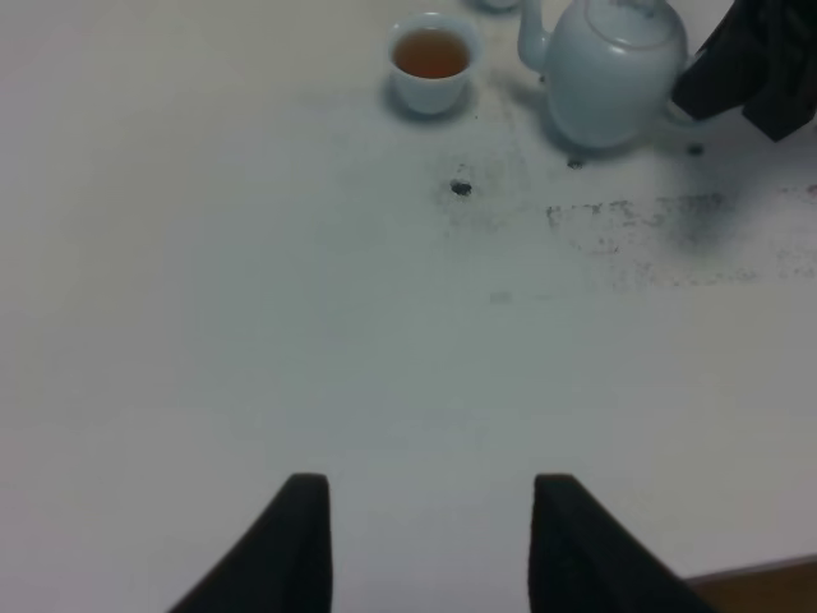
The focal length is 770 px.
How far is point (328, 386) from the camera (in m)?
0.353
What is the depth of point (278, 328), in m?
0.371
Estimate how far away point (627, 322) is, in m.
0.373
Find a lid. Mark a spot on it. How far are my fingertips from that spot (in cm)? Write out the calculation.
Where the fingertips would meet: pixel (436, 500), depth ≈ 12.4 cm
Lid: pixel (640, 24), depth ≈ 37.2 cm
Ahead = object depth − fingertip depth = 37.2 − 12.4 = 24.8 cm
Right of the fingertips ≈ 10.3 cm
Down from the fingertips ≈ -16.6 cm
Straight-line distance = √(ahead² + right² + down²) = √(24.8² + 10.3² + (-16.6)²) = 31.6 cm
